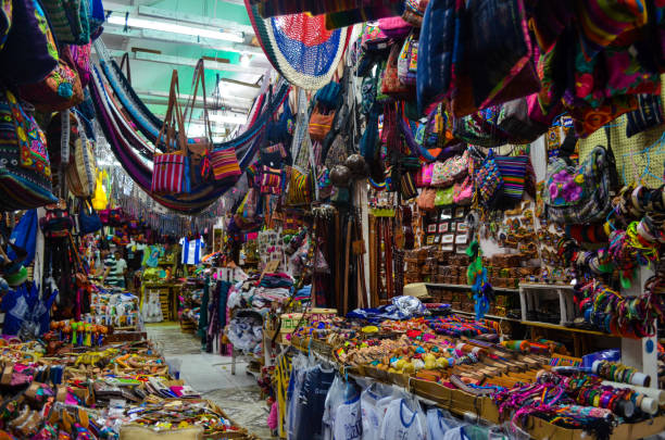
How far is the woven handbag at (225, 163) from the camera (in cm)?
435.9
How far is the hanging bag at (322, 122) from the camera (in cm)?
467.6
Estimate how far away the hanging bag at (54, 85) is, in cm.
194.3
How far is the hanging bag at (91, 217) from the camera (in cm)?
508.6
